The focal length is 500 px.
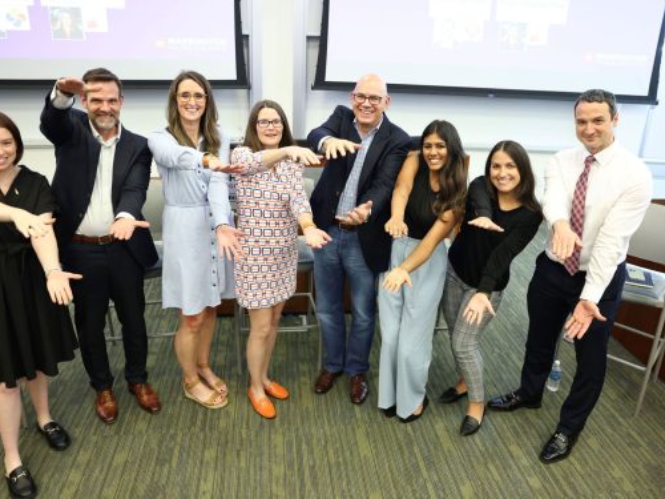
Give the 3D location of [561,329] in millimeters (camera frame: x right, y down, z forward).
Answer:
(1208, 420, 2603)

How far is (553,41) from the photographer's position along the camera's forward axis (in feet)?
16.5

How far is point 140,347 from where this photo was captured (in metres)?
2.51

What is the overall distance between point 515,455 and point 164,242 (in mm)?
1920

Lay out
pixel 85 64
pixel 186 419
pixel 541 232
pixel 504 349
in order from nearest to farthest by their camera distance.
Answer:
pixel 186 419 → pixel 504 349 → pixel 85 64 → pixel 541 232

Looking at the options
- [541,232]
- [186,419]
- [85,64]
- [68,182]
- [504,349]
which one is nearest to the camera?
[68,182]

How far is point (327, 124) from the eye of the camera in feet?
7.96

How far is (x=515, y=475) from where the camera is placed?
2237mm

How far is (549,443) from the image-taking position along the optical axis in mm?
2349

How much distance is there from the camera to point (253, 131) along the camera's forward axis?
214 centimetres

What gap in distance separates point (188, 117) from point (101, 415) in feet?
5.00

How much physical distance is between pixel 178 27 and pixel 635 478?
183 inches

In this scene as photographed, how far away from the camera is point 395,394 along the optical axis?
100 inches

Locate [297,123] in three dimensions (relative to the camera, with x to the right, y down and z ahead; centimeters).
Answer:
(-35, -127, 502)

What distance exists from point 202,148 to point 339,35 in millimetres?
3061

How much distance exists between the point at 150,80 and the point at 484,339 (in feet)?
12.0

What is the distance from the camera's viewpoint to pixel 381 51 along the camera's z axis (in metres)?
4.85

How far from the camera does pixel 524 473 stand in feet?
7.39

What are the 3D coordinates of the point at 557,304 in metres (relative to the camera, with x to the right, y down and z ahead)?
(1.04, 0.25, 2.28)

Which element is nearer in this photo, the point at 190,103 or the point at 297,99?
the point at 190,103

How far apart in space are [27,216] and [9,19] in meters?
3.47

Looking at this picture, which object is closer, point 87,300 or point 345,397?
point 87,300

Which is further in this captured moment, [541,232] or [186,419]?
[541,232]
